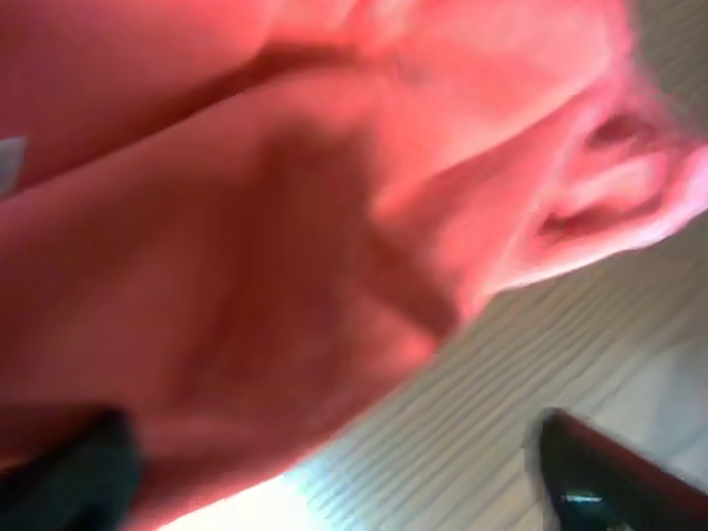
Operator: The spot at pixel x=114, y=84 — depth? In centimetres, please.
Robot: Close to 9.3 cm.
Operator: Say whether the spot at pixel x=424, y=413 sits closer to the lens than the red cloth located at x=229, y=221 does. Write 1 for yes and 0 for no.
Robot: 0
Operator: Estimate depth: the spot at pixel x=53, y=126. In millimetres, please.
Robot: Close to 87 mm.
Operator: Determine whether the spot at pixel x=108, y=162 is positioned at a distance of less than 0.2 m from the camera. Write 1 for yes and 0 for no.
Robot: 1
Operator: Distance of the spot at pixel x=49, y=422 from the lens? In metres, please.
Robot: Roughly 0.089 m.
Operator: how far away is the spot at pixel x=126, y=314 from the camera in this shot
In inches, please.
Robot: Approximately 3.7 in.
